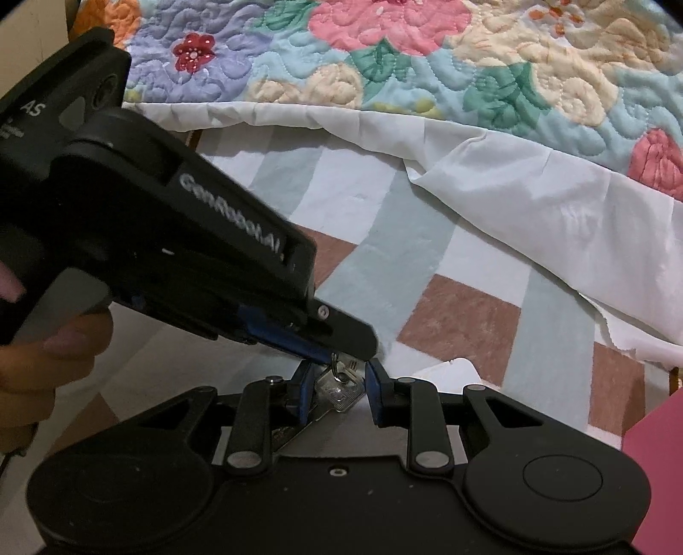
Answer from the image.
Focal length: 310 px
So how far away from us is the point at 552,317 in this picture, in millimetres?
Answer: Somewhere near 187 millimetres.
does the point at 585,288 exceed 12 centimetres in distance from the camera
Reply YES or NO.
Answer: YES
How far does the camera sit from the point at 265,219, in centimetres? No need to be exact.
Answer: The camera is 8 centimetres from the point at 265,219.
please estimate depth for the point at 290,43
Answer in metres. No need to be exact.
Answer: Approximately 0.21 metres.
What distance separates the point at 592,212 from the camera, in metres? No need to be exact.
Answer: Maybe 0.16 metres.
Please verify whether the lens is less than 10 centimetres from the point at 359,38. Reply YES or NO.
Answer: NO
